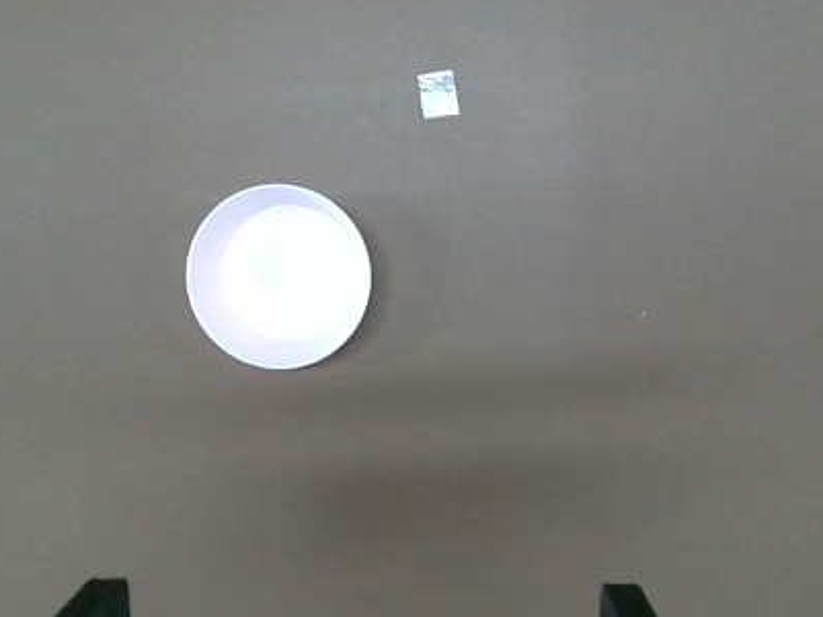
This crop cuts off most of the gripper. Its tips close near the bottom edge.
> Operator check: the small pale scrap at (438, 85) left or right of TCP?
right
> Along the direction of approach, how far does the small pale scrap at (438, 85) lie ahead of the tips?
around 383 mm
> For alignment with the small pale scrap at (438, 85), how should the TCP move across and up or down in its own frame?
22 mm right, then 171 mm up
